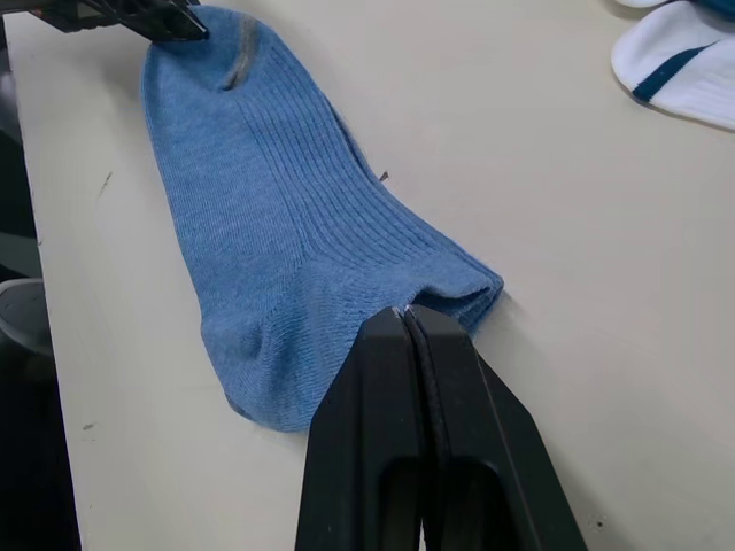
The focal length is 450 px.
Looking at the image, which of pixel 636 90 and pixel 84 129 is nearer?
pixel 636 90

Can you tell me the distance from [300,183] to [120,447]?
0.12 meters

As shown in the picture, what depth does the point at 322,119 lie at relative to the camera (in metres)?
0.20

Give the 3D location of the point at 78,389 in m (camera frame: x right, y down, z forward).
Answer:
(-0.119, 0.049, 0.185)

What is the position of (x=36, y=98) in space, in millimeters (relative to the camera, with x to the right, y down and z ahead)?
(-222, -117, 302)

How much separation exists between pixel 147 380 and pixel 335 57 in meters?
0.19

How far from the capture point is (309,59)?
25.4cm

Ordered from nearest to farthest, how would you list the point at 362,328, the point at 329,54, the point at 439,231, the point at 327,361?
the point at 362,328, the point at 327,361, the point at 439,231, the point at 329,54

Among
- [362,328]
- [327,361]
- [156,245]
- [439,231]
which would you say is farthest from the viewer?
[156,245]

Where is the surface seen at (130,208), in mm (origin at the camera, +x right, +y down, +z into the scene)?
(-120, -32, 230)

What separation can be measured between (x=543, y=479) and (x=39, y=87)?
1.256ft

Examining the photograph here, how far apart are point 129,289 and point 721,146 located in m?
0.25

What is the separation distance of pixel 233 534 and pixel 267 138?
15.7cm

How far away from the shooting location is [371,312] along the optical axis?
0.12m

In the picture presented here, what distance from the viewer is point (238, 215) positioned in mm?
186

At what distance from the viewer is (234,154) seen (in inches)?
8.04

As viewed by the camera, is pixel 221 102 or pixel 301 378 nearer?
pixel 301 378

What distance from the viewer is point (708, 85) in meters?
0.18

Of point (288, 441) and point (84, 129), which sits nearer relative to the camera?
point (288, 441)

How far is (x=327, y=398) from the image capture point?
6.9 centimetres

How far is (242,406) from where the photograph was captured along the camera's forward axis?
0.14 m

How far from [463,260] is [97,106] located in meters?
0.26

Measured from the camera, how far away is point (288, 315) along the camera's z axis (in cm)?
14.4
